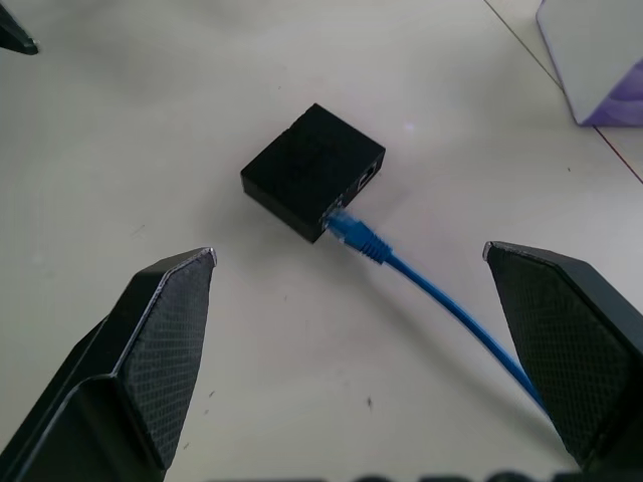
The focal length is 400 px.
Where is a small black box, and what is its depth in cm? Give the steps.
Location: (319, 163)
Edge pixels: (272, 212), (350, 126)
Apparent size = √((350 − 272)² + (212 − 126)²) = 116 px
Physical size ≈ 5.9 cm
Depth = focal length × physical size / apparent size = 400 × 5.9 / 116 = 20.3 cm
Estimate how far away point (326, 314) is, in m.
0.178
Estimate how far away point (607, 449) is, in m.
0.062
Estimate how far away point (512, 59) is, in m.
0.258
